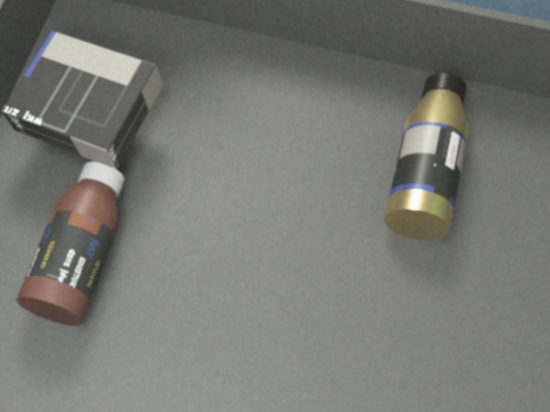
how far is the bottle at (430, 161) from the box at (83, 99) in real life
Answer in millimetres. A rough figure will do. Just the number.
237
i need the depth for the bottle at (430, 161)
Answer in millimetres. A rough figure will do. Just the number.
547
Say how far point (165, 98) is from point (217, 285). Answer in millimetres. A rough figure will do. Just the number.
159
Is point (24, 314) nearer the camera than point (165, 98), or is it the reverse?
point (24, 314)
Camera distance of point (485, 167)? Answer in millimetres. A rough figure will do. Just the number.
598
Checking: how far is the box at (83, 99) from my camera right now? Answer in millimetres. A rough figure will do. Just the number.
528
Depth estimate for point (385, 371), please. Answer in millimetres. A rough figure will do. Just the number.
525
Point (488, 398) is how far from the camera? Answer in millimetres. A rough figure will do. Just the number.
521
